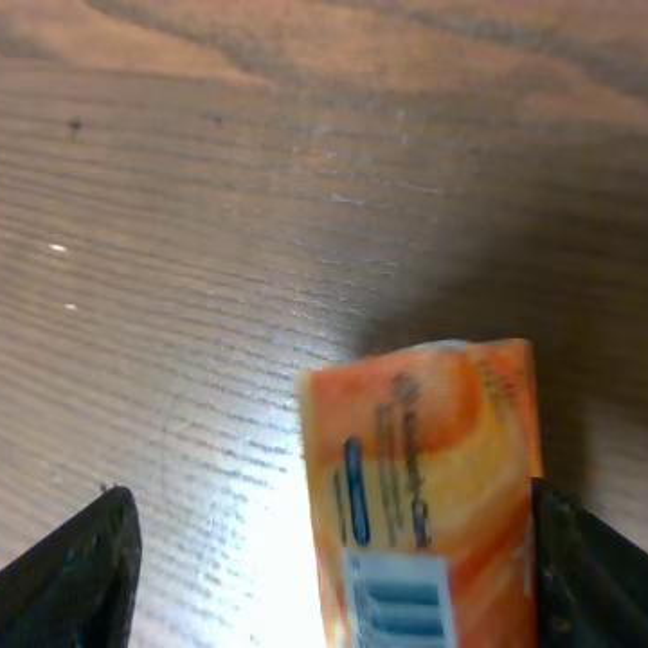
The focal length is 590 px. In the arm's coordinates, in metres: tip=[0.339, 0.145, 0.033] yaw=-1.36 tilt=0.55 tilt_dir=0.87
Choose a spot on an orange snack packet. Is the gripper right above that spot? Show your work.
Orange snack packet: at (420, 416)
Where the gripper would land: (384, 470)
Gap right in the picture ≈ 0.018 m
Gap up in the picture ≈ 0.022 m
Picture right, in the arm's axes = (cos(yaw), sin(yaw)) = (cos(-1.36), sin(-1.36)) = (0.209, -0.978)
Picture up, in the arm's axes = (-sin(yaw), cos(yaw)) = (0.978, 0.209)
Move = gap right × picture right + gap up × picture up = 0.018 × (0.209, -0.978) + 0.022 × (0.978, 0.209) = (0.025, -0.013) m
New position = tip + move = (0.339, 0.145) + (0.025, -0.013) = (0.364, 0.132) m
Length of the move = √(0.025² + (-0.013)²) = 0.028 m
Lined up (within 0.02 m)? 0.028 ≥ 0.02, so no
